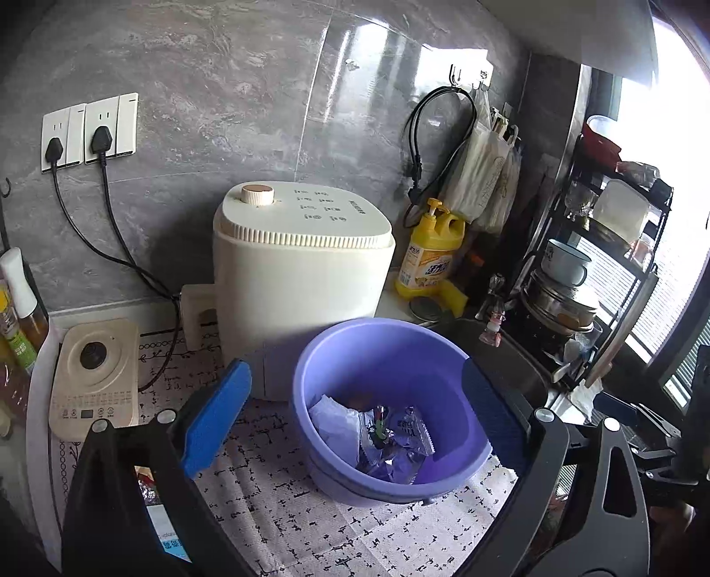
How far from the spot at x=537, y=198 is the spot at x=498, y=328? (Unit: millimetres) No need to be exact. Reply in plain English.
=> It's about 371 mm.
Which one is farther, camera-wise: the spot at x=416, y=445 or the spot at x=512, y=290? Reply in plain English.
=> The more distant is the spot at x=512, y=290.
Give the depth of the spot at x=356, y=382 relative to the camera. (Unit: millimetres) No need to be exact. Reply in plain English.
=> Its depth is about 325 mm.
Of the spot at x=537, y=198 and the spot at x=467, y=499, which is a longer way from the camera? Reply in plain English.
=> The spot at x=537, y=198 sits farther back.
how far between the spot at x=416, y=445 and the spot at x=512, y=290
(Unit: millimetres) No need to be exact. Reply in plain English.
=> About 557 mm apart.
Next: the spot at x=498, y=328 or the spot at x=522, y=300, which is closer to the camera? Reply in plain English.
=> The spot at x=498, y=328 is nearer the lens.
